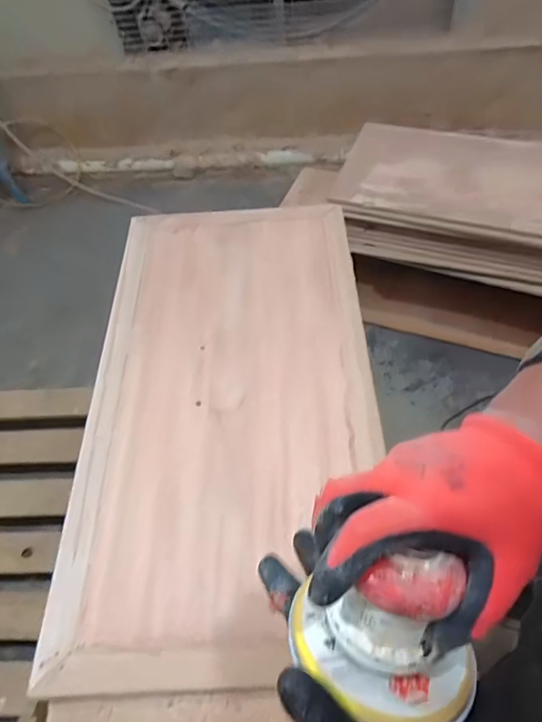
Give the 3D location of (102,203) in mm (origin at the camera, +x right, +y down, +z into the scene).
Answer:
(-796, -746, 2281)

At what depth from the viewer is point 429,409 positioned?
146.8cm

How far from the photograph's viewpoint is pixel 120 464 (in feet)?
2.04

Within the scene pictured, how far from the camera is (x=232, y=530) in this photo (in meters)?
0.59

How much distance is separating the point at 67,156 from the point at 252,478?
212.3cm

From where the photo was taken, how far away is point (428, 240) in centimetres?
124.8

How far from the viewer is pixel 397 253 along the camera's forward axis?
51.72 inches

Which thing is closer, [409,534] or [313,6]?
[409,534]

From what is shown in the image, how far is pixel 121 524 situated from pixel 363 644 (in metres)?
0.39

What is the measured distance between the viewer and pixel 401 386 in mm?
1504

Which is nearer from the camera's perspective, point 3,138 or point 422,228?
point 422,228

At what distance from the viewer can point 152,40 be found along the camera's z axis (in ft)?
6.51

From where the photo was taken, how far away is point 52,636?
510mm

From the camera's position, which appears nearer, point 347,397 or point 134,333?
point 347,397

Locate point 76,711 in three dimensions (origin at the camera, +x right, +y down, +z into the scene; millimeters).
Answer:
(-193, 350, 487)

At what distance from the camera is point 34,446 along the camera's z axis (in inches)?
55.69

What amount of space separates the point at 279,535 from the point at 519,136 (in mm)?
1957

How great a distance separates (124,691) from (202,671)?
0.260 feet

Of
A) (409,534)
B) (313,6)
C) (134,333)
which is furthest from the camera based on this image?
(313,6)

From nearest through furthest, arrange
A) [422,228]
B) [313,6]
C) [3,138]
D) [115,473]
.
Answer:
1. [115,473]
2. [422,228]
3. [313,6]
4. [3,138]

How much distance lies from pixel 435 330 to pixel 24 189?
6.570 feet

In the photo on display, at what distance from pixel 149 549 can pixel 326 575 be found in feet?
1.24

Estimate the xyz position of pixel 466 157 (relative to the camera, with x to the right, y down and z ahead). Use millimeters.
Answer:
(542, -565, 1307)
